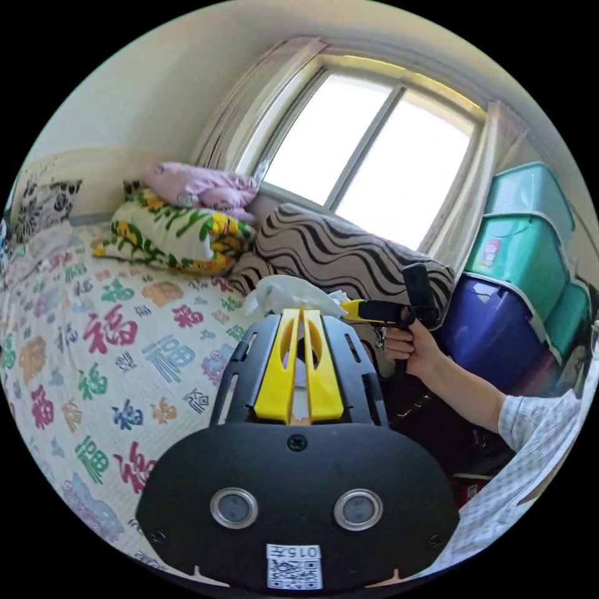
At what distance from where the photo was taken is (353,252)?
2.735 ft

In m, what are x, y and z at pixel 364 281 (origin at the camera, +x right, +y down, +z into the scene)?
(0.305, -0.124, 0.824)

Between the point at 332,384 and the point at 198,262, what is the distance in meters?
0.989

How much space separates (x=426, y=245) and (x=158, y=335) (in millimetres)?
1714

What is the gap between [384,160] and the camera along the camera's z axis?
3.326ft

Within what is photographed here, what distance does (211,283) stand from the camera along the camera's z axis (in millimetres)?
957

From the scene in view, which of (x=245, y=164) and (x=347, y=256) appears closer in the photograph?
(x=347, y=256)

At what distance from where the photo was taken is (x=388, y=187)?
1097 mm

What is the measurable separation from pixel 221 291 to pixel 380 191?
1.376 m

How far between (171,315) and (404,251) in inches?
45.01

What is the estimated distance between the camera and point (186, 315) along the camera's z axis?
673 millimetres

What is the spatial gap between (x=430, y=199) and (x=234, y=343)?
65.23 inches

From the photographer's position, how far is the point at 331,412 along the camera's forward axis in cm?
6.2

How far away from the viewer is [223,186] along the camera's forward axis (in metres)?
0.866

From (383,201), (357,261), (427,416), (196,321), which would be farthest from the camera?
(383,201)

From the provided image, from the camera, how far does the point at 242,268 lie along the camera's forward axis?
1023 millimetres

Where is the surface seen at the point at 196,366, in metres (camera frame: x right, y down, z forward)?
(-0.361, 0.206, 0.518)

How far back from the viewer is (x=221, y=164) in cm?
110.2

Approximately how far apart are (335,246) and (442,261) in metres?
0.628

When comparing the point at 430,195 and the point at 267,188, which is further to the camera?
the point at 267,188

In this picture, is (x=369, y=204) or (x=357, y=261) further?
(x=369, y=204)

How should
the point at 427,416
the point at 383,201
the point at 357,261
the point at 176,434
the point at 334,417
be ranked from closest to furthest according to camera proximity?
1. the point at 334,417
2. the point at 176,434
3. the point at 427,416
4. the point at 357,261
5. the point at 383,201

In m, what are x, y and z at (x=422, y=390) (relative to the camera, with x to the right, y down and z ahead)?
(0.476, 0.335, 0.549)
